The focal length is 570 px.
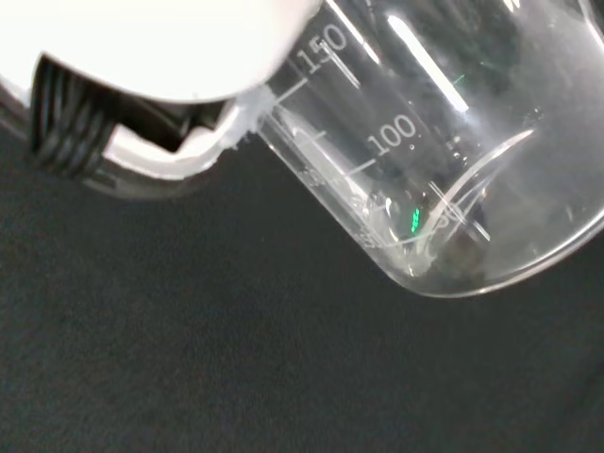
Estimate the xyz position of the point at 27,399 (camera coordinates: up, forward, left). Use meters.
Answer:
(-0.063, 0.213, 0.101)

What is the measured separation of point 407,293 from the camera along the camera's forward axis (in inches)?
10.02

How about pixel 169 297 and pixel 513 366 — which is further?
pixel 513 366

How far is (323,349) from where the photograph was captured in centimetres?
24.3

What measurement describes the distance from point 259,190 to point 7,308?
10.4 centimetres

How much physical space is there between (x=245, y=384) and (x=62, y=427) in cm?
6.9

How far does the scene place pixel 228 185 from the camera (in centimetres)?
23.7

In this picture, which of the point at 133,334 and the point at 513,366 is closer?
the point at 133,334

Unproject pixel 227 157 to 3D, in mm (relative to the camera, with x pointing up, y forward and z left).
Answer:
(29, 238, 32)

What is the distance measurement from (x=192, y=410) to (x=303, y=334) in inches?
2.09

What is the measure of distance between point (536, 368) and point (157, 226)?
0.18 m

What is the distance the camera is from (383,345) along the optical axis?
250 millimetres

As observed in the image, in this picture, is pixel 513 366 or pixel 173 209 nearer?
pixel 173 209

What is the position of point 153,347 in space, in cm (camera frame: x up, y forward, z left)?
(-4.7, 22.5, 5.9)

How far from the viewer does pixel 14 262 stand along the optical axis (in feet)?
0.70

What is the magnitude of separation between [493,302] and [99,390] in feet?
0.56

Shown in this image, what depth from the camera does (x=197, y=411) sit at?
0.749 ft

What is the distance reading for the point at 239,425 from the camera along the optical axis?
23.2 centimetres

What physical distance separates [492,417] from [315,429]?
0.270 feet

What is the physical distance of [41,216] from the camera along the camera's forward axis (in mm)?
218

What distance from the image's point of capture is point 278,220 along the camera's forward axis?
0.24m
